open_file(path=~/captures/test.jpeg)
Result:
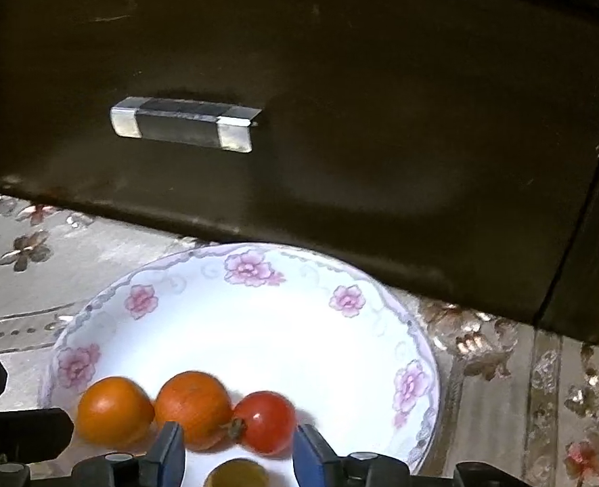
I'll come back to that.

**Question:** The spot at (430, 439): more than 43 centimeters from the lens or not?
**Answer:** no

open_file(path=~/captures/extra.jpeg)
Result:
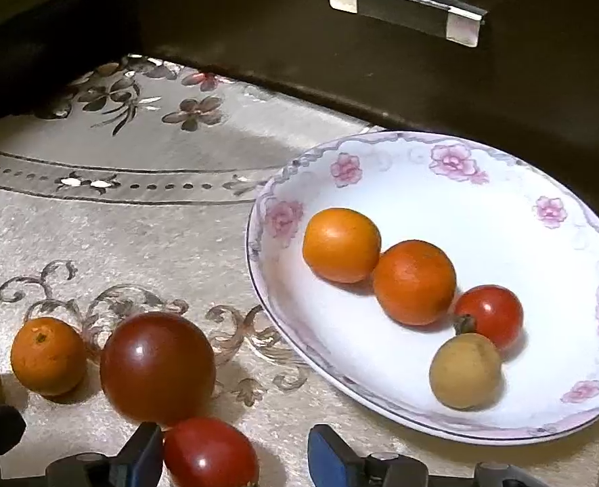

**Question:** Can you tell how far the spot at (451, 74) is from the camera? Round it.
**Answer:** 28 centimeters

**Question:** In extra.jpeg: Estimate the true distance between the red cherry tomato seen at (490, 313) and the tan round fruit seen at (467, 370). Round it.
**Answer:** 3 centimeters

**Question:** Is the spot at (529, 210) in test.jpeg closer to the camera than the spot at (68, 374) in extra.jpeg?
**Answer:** no

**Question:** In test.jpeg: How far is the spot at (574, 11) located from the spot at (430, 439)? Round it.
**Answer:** 20 centimeters

